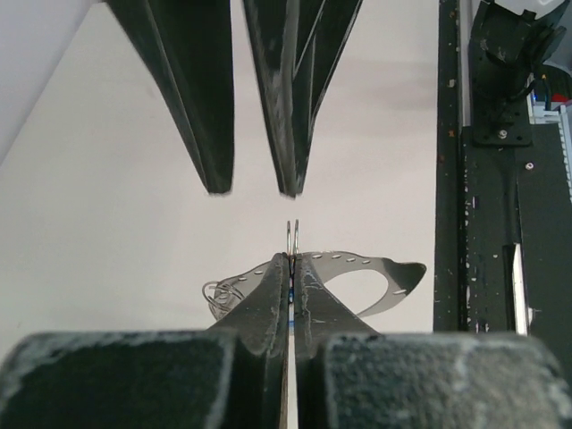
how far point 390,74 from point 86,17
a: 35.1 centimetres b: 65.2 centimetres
b: 65.2 centimetres
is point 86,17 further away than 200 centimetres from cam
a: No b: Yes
a: No
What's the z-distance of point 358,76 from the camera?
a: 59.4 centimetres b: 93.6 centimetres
a: 59.4 centimetres
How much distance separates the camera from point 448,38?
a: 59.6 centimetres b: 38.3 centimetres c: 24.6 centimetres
a: 59.6 centimetres
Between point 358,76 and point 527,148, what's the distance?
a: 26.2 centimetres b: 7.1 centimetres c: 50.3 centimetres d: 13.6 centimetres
a: 26.2 centimetres
